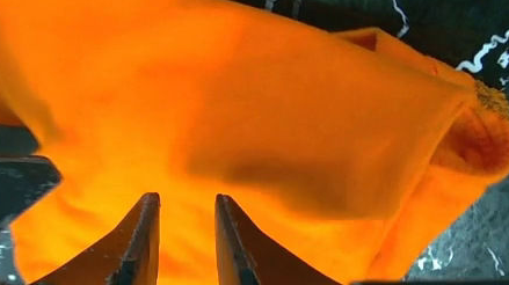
Along where the gripper points, the separation between its tips and the orange cloth at (353, 143) is 0.7 cm.
The left/right gap between the gripper fingers and the orange cloth at (353, 143) measures 5.1 cm to the right.
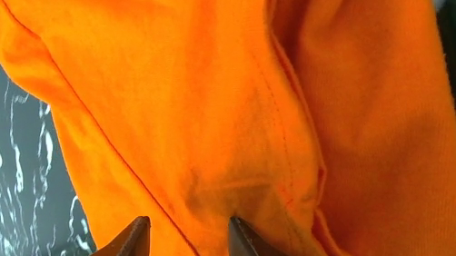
Along where the gripper points, the separation between its tips and the orange cloth at (266, 90) is 1.6 cm.
The left/right gap between the gripper fingers and the orange cloth at (266, 90) measures 2.6 cm to the right.
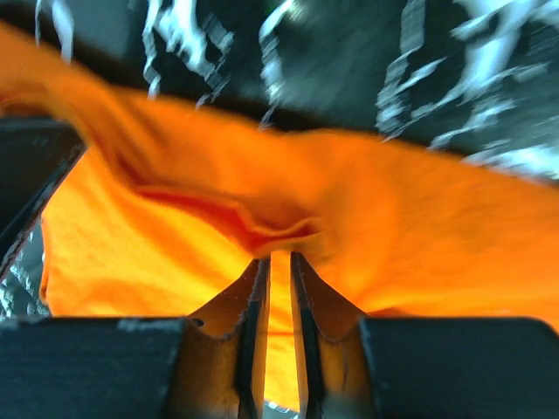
Along where the gripper points, the separation between its tips and the orange cloth at (181, 192) is 2.2 cm.
The left/right gap between the gripper fingers and the orange cloth at (181, 192) measures 4.3 cm to the left.
